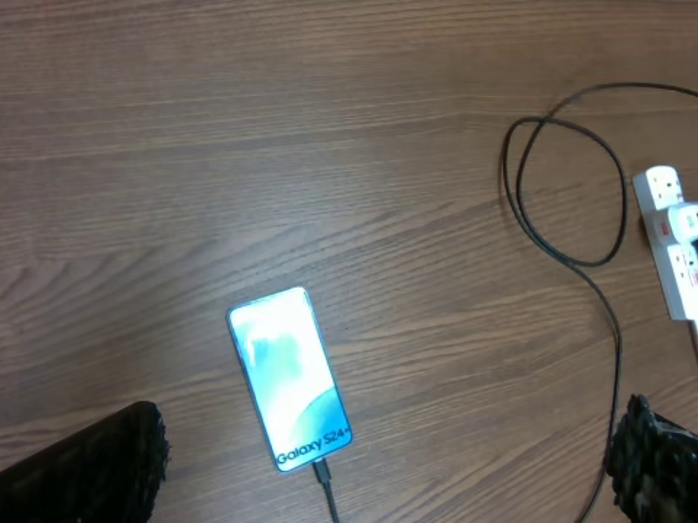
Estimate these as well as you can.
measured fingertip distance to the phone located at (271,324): 365 mm
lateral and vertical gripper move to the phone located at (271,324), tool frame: left: 117 mm and down: 174 mm
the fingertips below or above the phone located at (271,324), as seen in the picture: below
